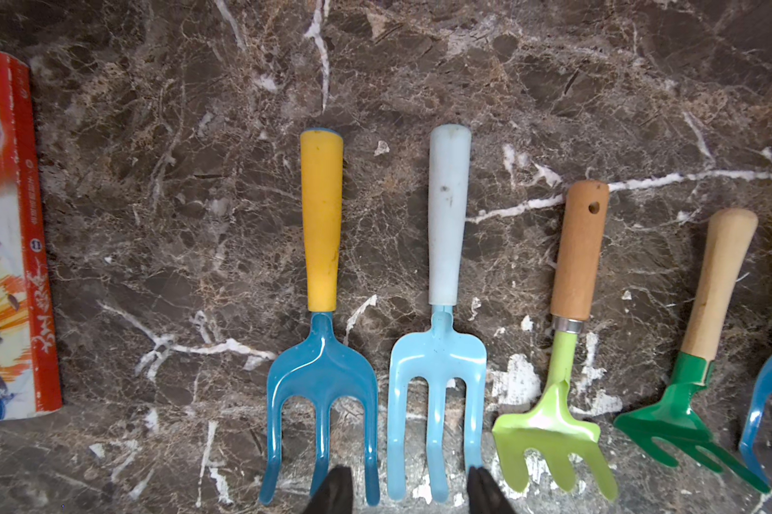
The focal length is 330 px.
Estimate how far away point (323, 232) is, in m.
0.20
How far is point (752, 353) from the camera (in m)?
0.23
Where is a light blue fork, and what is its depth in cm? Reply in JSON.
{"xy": [441, 354], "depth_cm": 21.4}
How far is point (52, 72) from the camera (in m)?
0.21
